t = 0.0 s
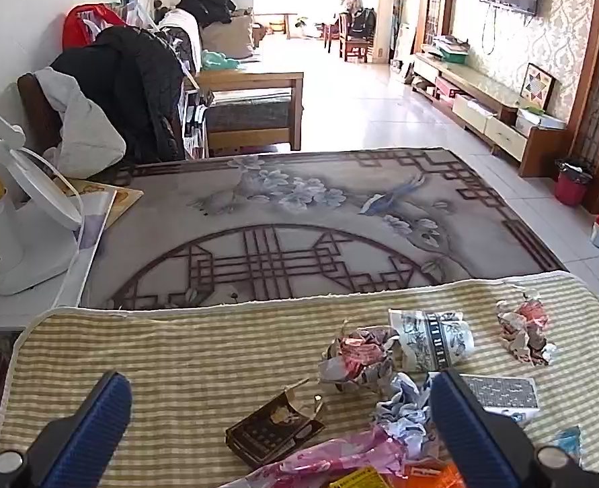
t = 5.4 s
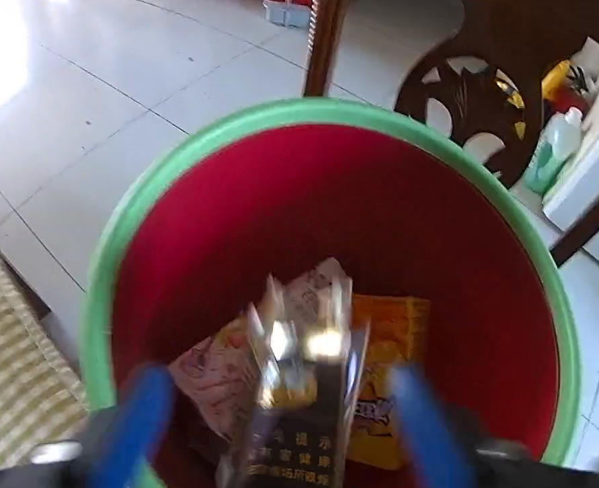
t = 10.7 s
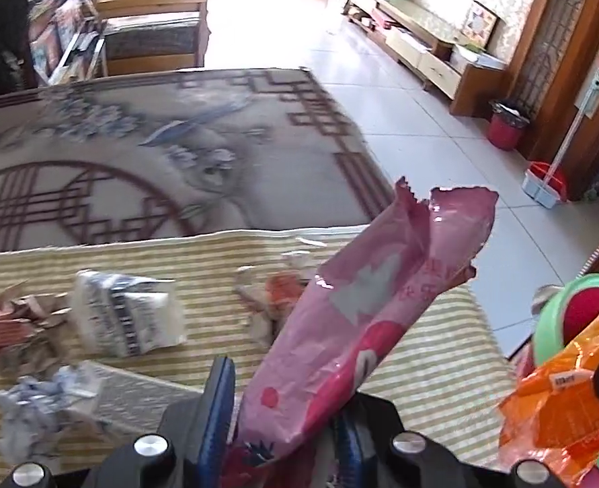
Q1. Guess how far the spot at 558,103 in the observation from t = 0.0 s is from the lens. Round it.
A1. The spot at 558,103 in the observation from t = 0.0 s sits 245 cm from the camera.

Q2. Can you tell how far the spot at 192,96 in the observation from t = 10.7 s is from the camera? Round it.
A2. The spot at 192,96 in the observation from t = 10.7 s has a depth from the camera of 59 cm.

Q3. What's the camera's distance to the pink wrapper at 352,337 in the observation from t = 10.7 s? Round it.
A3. The distance from the camera to the pink wrapper at 352,337 in the observation from t = 10.7 s is 10 cm.

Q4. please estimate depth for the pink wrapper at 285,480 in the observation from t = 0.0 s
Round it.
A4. The pink wrapper at 285,480 in the observation from t = 0.0 s lies at roughly 28 cm from the camera.

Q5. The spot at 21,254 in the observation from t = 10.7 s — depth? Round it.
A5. The distance between the camera and the spot at 21,254 in the observation from t = 10.7 s comes out to 34 cm.

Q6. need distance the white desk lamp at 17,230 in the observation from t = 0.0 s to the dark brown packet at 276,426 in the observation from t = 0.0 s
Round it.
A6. From the white desk lamp at 17,230 in the observation from t = 0.0 s to the dark brown packet at 276,426 in the observation from t = 0.0 s it is 42 cm.

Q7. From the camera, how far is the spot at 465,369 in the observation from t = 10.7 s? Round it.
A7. The camera sees the spot at 465,369 in the observation from t = 10.7 s at a depth of 33 cm.

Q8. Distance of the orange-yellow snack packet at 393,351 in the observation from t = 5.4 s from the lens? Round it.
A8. Looking through the camera, the orange-yellow snack packet at 393,351 in the observation from t = 5.4 s is about 29 cm away.

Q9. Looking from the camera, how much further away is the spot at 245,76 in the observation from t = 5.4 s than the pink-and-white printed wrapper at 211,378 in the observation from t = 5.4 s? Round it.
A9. Subtracting the depth of the pink-and-white printed wrapper at 211,378 in the observation from t = 5.4 s from that of the spot at 245,76 in the observation from t = 5.4 s gives 126 cm.

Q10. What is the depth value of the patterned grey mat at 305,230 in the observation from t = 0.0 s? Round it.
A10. The patterned grey mat at 305,230 in the observation from t = 0.0 s lies at roughly 59 cm from the camera.

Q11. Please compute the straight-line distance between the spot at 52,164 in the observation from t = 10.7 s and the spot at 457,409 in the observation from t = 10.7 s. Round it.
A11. The estimated distance from the spot at 457,409 in the observation from t = 10.7 s to the spot at 52,164 in the observation from t = 10.7 s is 51 cm.

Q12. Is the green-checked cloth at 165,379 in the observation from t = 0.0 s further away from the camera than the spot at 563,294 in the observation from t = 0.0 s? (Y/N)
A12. N

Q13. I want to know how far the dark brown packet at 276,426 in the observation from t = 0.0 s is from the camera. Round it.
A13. Measured from the camera, the dark brown packet at 276,426 in the observation from t = 0.0 s is 33 cm away.

